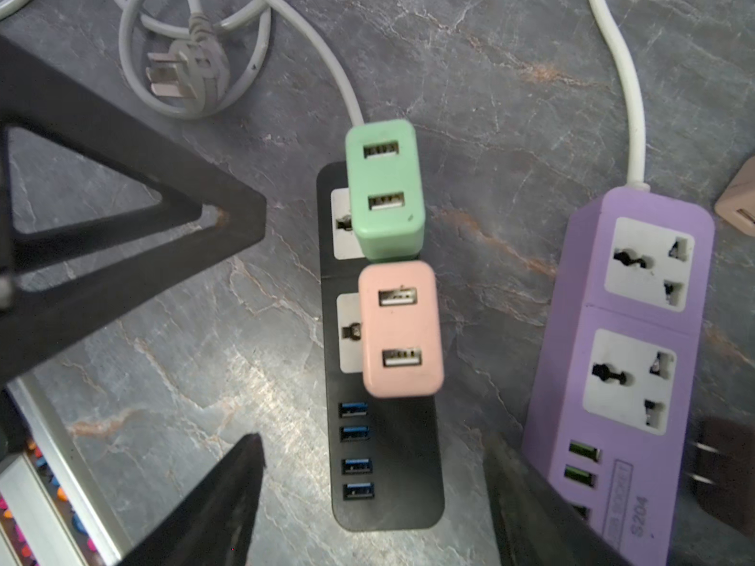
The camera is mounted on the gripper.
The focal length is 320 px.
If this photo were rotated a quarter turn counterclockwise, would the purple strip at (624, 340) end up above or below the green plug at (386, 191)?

above

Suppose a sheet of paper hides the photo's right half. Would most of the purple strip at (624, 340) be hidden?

yes

